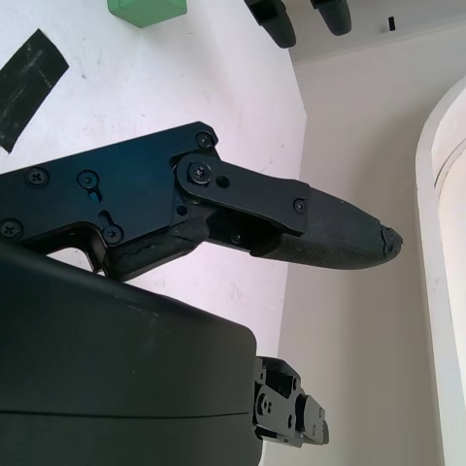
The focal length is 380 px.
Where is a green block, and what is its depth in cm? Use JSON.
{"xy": [148, 15], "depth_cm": 31.9}
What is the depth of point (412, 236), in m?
0.996
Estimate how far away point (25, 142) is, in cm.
23.3
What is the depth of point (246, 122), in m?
0.600
